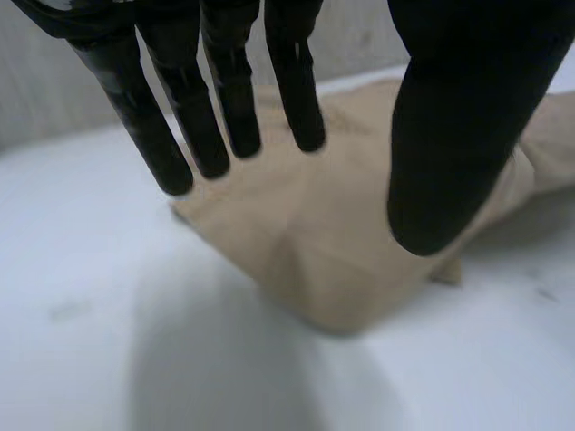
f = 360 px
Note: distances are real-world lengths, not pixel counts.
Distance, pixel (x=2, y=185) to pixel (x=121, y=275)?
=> 0.34 metres.
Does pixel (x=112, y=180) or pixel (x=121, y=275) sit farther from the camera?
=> Pixel (x=112, y=180).
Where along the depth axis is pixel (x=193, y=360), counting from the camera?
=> 0.32 metres.
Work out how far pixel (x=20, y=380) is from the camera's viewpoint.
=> 0.32 metres.
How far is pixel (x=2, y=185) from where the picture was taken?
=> 0.57 metres.
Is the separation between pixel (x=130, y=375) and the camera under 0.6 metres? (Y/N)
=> Y.
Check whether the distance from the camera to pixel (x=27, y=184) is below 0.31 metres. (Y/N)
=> N.
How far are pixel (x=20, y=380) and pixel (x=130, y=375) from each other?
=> 0.10 metres.
